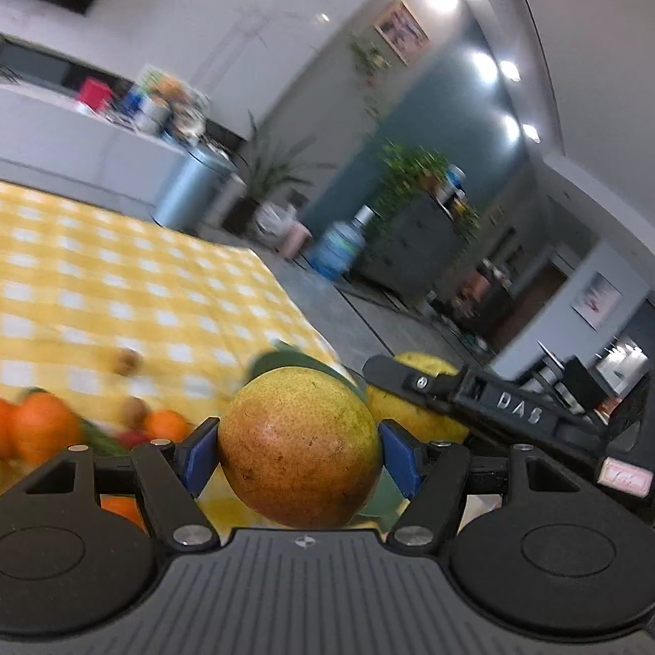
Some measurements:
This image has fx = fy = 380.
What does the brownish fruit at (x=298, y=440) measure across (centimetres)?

5.7

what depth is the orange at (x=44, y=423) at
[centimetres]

16.9

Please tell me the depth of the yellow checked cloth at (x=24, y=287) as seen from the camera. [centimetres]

29.8

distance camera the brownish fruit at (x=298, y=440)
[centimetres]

11.3

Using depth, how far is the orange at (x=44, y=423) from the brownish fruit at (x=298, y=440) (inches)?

6.1

